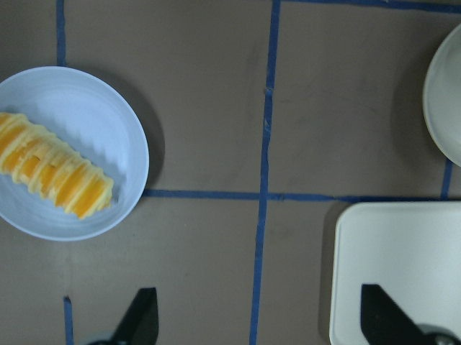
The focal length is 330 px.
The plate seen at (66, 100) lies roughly 13.3 in from the fingertips.
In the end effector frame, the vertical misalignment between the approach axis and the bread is 2.0 in up.
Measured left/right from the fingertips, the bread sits 8.7 in to the left.
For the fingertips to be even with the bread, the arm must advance 8.1 in.
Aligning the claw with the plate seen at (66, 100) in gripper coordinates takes 8.1 in to the left and 4.8 in up.
